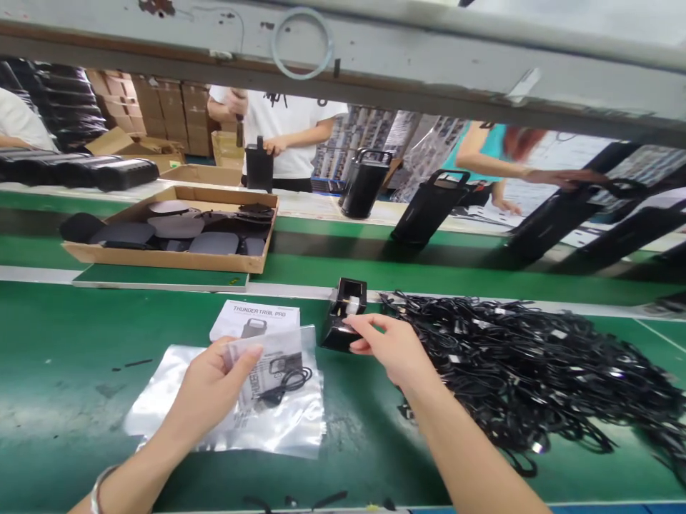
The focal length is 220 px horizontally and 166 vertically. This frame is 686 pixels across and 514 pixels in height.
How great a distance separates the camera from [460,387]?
13.11 inches

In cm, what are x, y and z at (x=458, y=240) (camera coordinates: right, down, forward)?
(43.6, -8.5, 96.3)

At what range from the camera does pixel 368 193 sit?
78.4 centimetres

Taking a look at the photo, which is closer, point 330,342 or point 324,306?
point 330,342

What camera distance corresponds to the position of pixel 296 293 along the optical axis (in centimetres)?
43.1

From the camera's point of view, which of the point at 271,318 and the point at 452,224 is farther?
the point at 452,224

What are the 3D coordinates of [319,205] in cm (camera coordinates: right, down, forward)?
(-9.4, -26.6, 87.9)

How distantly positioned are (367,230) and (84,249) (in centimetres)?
81.8

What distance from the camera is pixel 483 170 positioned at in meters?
0.775

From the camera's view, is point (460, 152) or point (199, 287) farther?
point (460, 152)

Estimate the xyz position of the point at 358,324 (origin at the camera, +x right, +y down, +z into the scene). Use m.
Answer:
(0.018, 0.114, 0.294)

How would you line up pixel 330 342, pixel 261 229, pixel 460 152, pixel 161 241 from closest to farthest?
pixel 330 342
pixel 161 241
pixel 261 229
pixel 460 152

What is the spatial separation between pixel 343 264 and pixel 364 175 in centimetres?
42.6

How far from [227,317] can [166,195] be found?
581 millimetres

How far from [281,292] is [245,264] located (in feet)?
0.335

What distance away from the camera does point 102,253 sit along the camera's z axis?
1.055ft

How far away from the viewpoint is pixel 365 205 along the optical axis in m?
0.822

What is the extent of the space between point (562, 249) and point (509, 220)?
0.245 m

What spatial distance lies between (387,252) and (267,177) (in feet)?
1.920

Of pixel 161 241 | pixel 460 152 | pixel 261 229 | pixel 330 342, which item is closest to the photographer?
pixel 330 342

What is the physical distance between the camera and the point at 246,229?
0.464 metres

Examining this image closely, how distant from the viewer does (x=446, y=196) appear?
25.26 inches

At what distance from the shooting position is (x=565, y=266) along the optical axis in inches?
39.99
